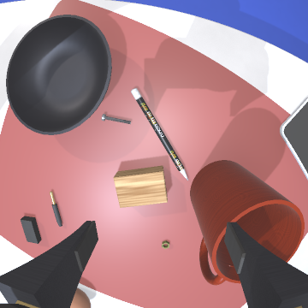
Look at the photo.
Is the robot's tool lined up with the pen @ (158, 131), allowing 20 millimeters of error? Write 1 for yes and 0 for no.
0
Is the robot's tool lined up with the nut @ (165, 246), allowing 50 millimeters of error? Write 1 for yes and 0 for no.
0
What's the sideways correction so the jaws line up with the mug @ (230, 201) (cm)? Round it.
5 centimeters right
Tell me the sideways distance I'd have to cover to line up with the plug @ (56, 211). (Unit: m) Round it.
0.14 meters left
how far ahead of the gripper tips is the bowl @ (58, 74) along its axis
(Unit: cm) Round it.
12 centimeters
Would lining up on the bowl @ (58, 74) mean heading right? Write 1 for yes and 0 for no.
0
